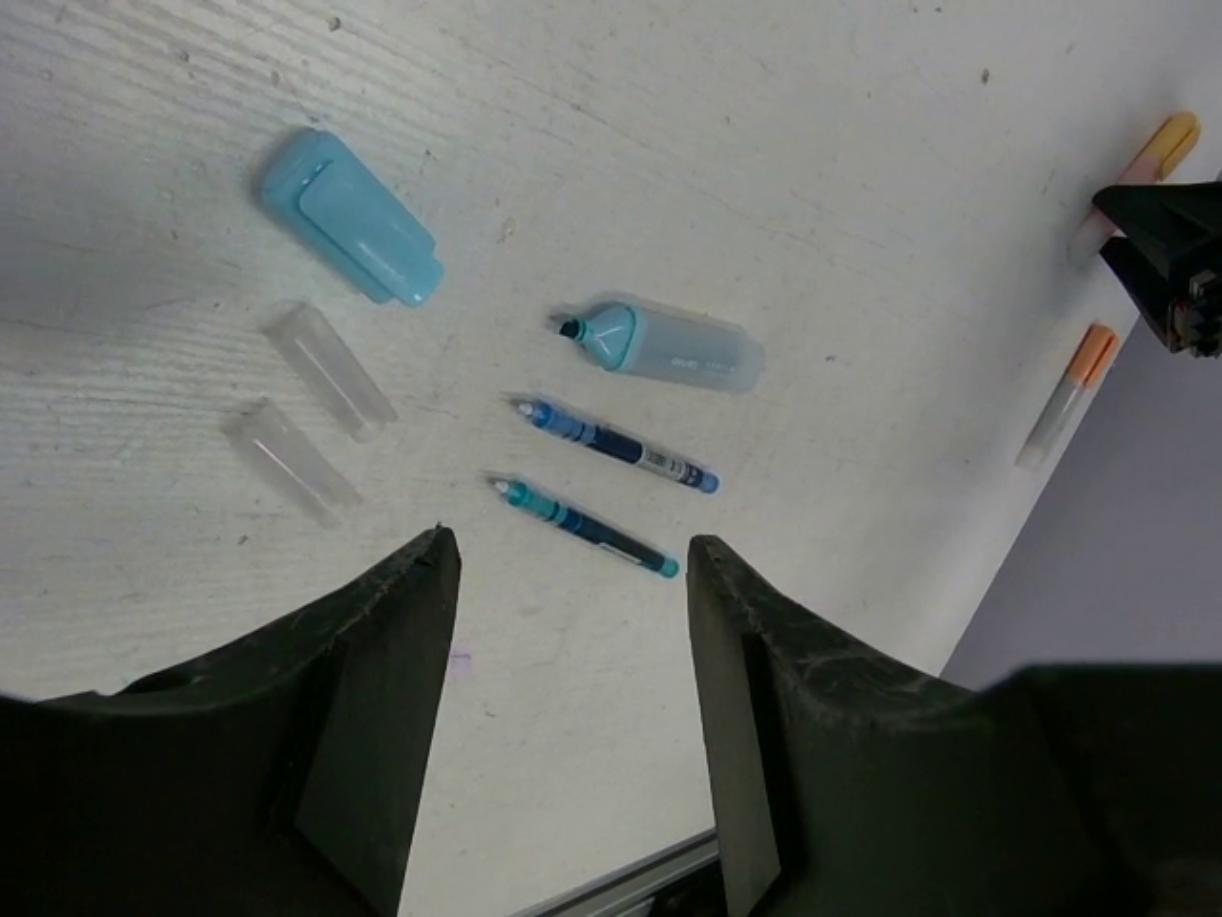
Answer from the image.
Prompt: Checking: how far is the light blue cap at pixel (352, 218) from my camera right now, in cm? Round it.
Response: It's roughly 18 cm from the lens.

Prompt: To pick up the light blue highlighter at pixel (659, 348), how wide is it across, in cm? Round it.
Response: Roughly 3 cm.

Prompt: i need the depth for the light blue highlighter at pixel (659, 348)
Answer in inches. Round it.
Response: Maybe 10 in.

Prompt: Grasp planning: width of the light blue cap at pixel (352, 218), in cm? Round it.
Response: That'd be about 2 cm.

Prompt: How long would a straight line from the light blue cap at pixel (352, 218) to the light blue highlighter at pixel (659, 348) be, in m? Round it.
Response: roughly 0.12 m

